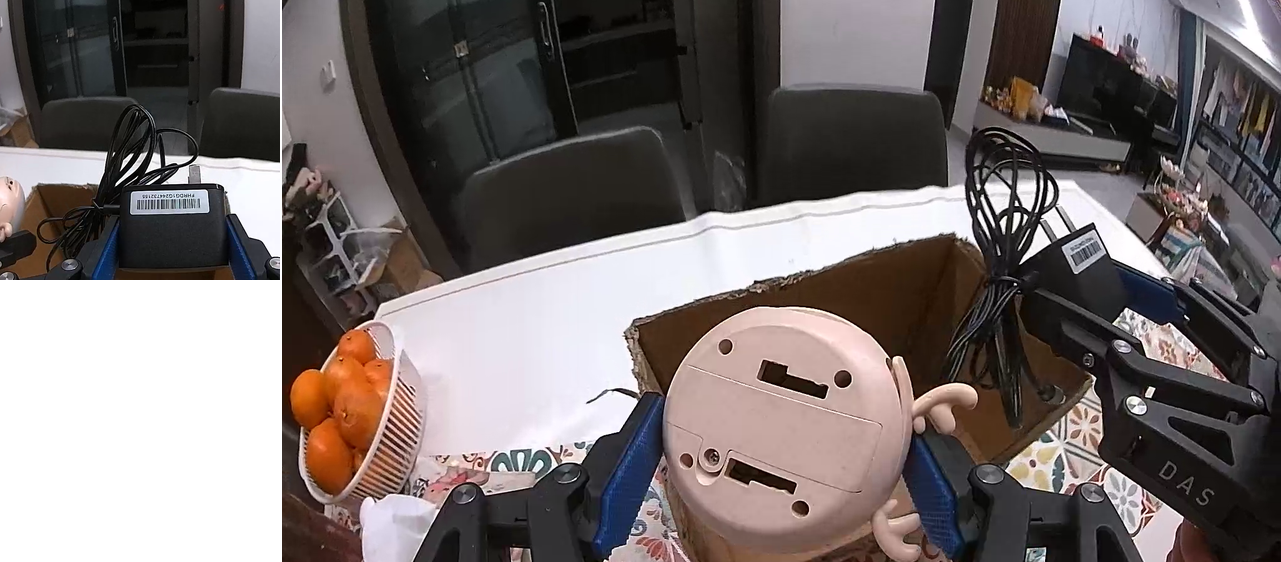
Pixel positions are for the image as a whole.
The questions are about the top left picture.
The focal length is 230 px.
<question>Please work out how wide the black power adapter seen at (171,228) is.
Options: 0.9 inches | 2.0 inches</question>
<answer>2.0 inches</answer>
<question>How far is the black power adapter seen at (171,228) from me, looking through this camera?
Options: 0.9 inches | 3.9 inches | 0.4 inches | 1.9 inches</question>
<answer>3.9 inches</answer>
